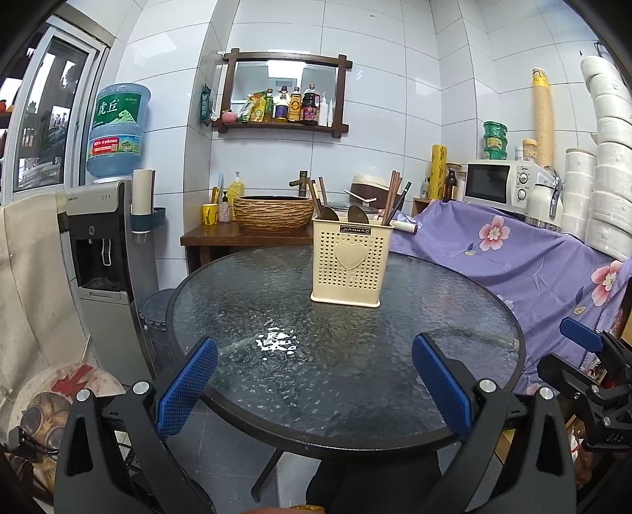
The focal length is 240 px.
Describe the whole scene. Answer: A round table with a textured glass top stands in a room with white tiled walls, and a cream basket of utensils sits on it. A water dispenser with a large blue bottle is on the left, and a microwave and stacks of white containers are on the right, near a purple floral cloth. Black gripper arms with blue pads reach in from the bottom and right edges.
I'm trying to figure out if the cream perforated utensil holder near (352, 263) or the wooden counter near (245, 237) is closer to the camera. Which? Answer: the cream perforated utensil holder
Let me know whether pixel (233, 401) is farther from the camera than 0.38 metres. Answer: no
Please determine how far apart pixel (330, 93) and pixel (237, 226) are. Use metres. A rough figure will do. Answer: 0.97 metres
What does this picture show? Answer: It shows a round glass-topped table holding a utensil basket in a white-tiled kitchen area, with robot grippers in the foreground.
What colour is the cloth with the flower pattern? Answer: Purple with pink flowers
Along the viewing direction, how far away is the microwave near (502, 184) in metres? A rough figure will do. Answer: 0.82 metres
